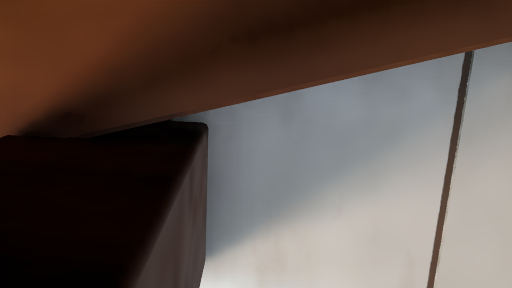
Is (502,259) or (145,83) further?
(502,259)

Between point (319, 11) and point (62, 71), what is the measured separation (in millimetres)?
178

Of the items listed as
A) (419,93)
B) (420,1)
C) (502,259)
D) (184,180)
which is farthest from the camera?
(502,259)

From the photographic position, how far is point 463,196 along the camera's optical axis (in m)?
0.426

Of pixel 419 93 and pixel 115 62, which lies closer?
pixel 115 62

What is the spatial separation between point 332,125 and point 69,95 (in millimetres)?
211

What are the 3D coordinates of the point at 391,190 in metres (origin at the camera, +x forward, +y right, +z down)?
(0.425, 0.121, 0.041)

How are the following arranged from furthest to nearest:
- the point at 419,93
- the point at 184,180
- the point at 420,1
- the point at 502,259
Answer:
the point at 502,259
the point at 419,93
the point at 420,1
the point at 184,180

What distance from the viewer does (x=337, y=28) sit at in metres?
0.316

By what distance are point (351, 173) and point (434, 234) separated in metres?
0.098

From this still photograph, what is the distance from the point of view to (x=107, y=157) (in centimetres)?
29.7

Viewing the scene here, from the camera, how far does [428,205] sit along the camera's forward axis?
428mm

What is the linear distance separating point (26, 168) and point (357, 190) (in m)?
0.271

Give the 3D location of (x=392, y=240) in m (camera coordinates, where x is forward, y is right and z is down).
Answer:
(0.438, 0.125, 0.089)

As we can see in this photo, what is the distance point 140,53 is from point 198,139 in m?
0.075

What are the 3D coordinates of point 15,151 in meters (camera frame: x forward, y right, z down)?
(0.300, -0.152, 0.005)

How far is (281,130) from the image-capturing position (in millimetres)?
411

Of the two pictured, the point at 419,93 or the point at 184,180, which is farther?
the point at 419,93

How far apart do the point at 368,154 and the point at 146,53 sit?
209 mm

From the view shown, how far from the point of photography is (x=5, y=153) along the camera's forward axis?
0.295 meters

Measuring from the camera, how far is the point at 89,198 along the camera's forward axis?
233 millimetres

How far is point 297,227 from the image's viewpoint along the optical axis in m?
0.435

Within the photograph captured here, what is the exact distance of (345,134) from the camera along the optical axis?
0.412m
